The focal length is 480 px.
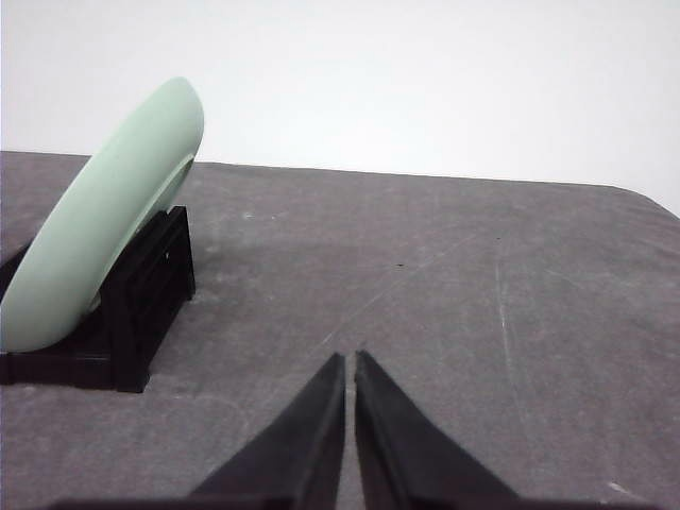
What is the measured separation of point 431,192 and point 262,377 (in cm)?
41.4

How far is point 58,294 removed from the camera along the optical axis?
0.767ft

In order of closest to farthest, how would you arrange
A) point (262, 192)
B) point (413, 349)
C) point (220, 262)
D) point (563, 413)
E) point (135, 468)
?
point (135, 468)
point (563, 413)
point (413, 349)
point (220, 262)
point (262, 192)

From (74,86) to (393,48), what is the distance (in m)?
0.442

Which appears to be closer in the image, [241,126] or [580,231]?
[580,231]

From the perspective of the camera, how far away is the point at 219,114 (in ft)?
2.242

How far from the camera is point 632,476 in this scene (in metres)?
0.266

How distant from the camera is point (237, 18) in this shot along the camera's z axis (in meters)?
0.629

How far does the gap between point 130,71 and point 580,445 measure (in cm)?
67.9

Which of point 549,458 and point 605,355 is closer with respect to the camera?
point 549,458

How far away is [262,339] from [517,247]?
11.97 inches

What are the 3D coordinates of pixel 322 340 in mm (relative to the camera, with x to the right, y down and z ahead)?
(-20, 65, 357)

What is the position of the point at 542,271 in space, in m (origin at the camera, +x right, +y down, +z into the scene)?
(0.189, 0.017, 0.472)

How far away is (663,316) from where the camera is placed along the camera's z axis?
0.413 m

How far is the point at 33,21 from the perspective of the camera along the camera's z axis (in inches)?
24.87

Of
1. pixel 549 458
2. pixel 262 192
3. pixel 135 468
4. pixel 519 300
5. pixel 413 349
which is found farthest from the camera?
pixel 262 192

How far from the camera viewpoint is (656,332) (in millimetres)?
392

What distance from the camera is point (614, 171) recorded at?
714 mm

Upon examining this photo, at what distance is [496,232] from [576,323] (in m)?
0.177

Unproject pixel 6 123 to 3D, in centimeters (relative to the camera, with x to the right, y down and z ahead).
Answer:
(-49.3, -18.7, 69.2)

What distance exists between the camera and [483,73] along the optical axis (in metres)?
0.656

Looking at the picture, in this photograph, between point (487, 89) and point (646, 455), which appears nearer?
point (646, 455)

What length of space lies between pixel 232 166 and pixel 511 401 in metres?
0.531
